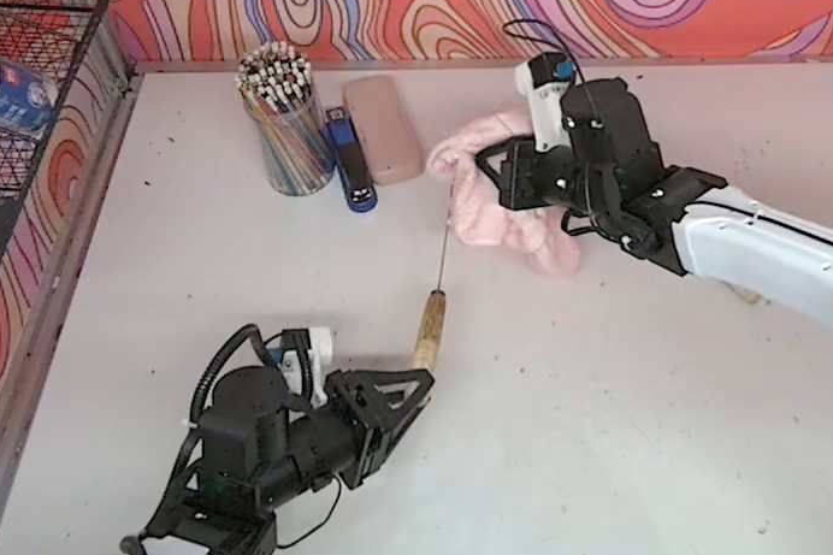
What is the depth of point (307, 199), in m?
1.089
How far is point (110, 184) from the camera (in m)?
1.105
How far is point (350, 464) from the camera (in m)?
0.754
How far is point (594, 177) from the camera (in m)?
0.733
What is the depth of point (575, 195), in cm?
78.7
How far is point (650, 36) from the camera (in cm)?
124.0
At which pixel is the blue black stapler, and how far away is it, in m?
(348, 154), 1.082 m
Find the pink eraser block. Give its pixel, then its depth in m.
(391, 155), 1.102 m
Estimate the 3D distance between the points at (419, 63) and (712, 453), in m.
0.659
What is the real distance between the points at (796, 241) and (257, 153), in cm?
66.8
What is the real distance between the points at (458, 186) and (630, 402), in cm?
29.0
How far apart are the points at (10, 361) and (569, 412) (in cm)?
63.5
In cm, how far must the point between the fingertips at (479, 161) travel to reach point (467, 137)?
3.4
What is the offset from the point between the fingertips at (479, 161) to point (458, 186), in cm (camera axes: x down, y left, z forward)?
2.4, 2.2, -1.3
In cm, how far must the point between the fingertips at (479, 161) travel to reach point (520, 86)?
10.8
